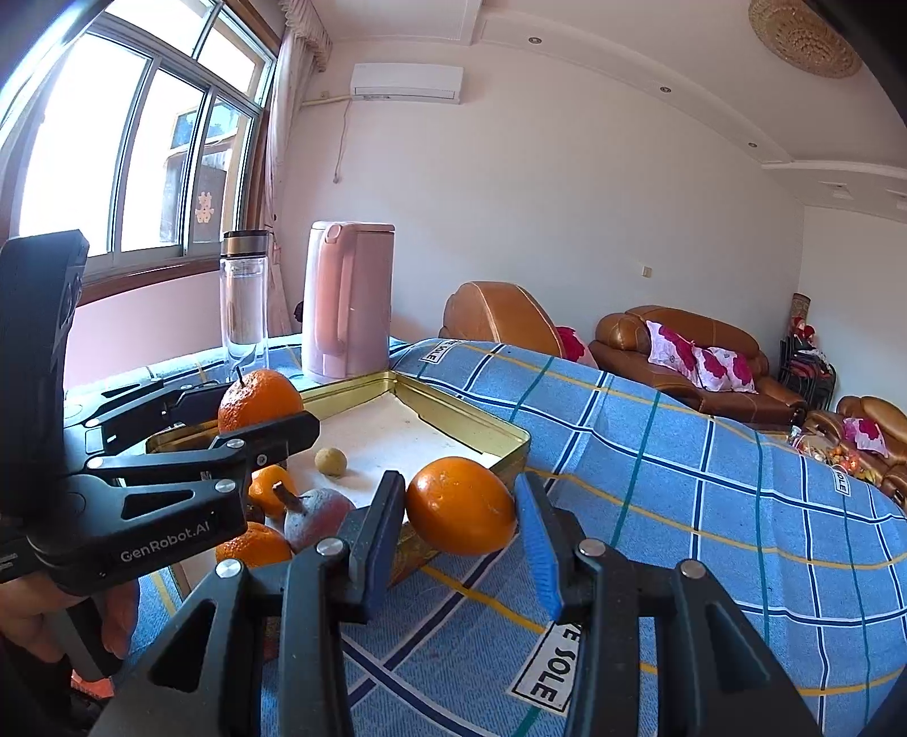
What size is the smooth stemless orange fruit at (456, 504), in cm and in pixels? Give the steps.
Physical size ~ 4.0 cm
Edge pixels: (420, 470), (502, 548)
Size in pixels = sqrt((502 - 420)**2 + (548 - 470)**2) = 113 px
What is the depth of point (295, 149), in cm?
192.7
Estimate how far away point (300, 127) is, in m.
1.854
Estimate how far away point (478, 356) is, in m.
0.485
